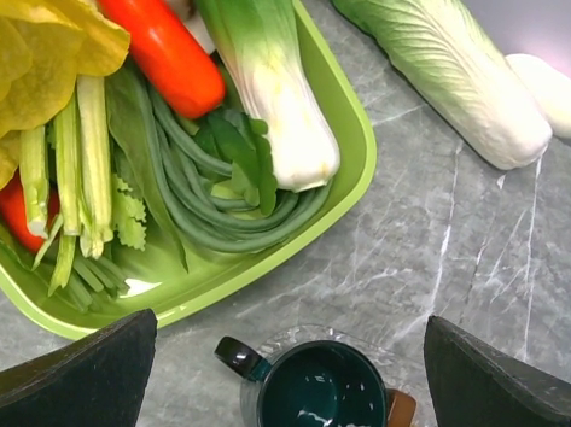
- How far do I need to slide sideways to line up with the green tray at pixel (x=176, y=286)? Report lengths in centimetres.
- 9.8cm to the left
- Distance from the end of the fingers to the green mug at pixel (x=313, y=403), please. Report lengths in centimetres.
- 24.5cm
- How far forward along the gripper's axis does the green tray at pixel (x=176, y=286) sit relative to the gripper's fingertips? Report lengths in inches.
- 5.6in
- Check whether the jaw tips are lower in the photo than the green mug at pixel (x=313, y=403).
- no
